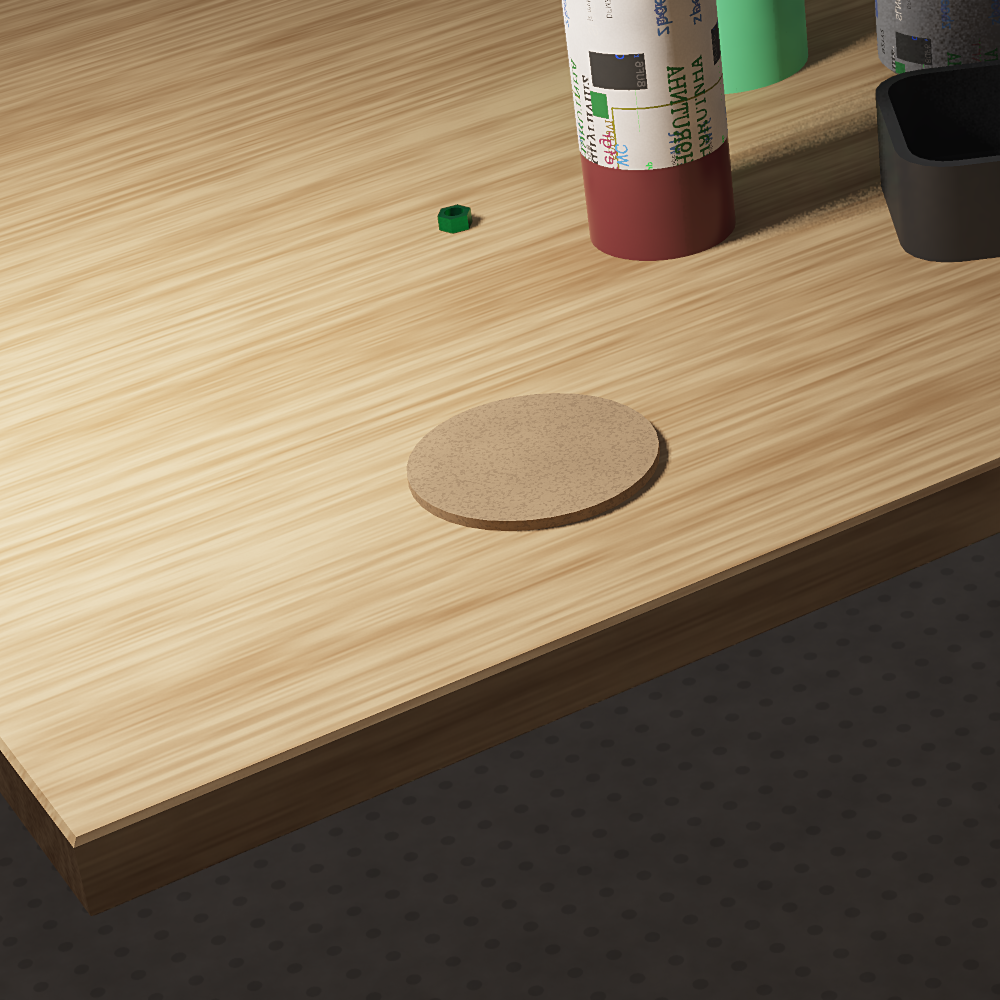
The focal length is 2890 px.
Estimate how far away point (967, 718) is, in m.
2.481
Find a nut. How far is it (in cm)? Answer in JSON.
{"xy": [454, 218], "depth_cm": 119.9}
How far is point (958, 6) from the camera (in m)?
1.241
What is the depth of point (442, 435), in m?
1.045
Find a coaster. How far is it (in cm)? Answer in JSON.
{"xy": [533, 462], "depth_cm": 102.0}
